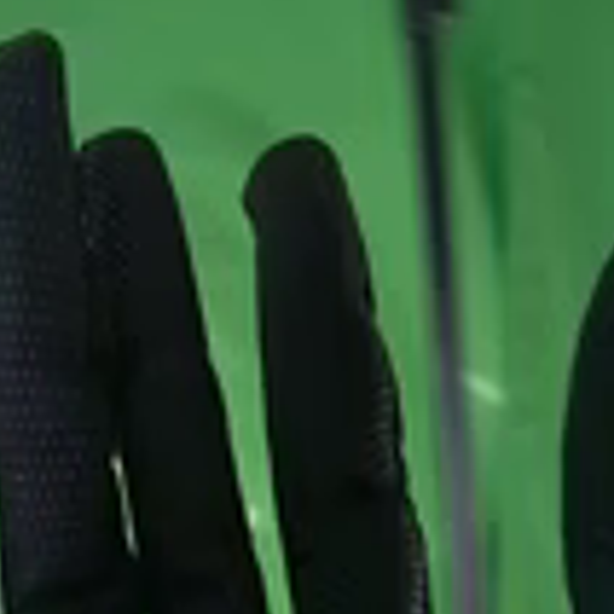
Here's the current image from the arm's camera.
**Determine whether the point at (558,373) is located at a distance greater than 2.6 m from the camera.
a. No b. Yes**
a

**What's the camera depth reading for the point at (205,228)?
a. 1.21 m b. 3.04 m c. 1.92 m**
a

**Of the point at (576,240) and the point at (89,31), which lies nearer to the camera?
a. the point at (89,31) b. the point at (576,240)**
a

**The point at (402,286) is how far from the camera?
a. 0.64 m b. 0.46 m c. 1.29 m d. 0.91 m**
c

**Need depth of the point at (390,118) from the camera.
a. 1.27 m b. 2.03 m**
a

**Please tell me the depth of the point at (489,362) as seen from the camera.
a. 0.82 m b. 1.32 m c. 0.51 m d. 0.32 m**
b

